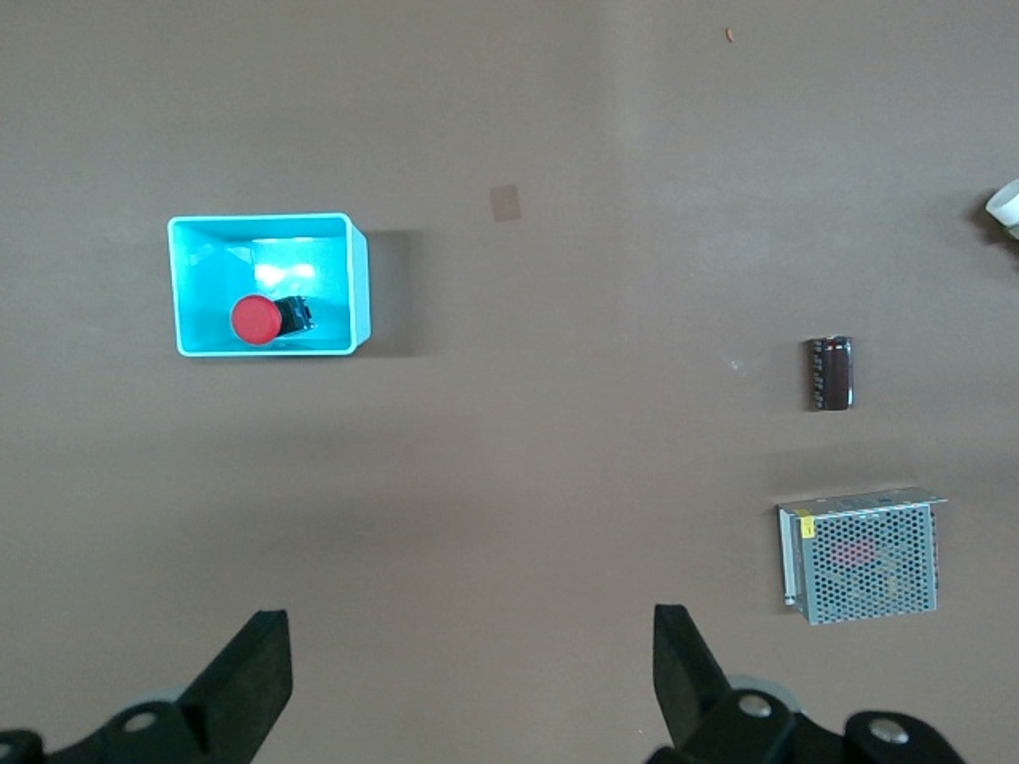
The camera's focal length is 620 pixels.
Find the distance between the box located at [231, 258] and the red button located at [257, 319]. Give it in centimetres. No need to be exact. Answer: Roughly 11 centimetres.
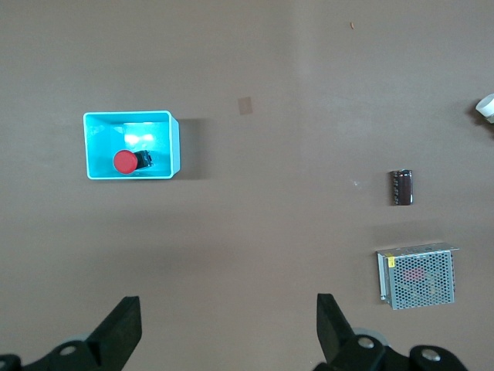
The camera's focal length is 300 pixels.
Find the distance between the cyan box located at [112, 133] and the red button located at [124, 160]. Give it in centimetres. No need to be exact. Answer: Roughly 11 centimetres.
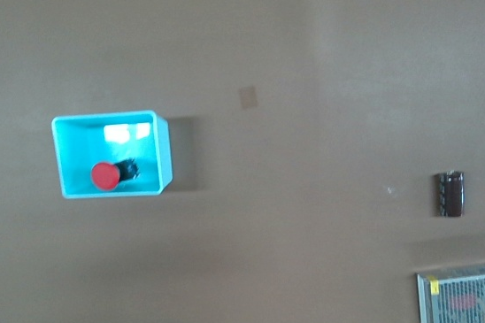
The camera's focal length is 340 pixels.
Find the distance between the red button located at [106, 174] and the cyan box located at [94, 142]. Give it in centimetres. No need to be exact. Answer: Roughly 11 centimetres.
